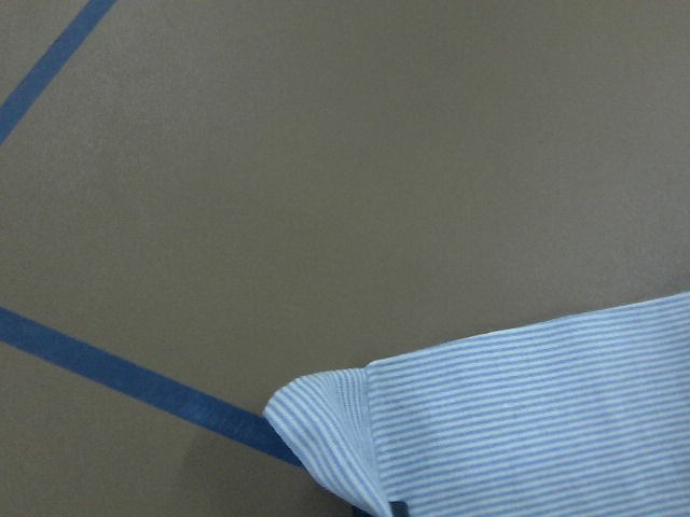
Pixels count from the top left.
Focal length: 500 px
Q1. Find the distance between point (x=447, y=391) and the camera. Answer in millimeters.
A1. 170 mm.

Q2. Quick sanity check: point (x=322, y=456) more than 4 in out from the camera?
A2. Yes.

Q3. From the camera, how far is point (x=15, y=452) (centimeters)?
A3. 15 cm.

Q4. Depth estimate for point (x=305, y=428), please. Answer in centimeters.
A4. 15 cm.

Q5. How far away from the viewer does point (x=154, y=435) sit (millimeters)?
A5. 161 mm.

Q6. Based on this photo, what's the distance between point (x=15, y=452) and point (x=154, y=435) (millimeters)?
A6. 42 mm.

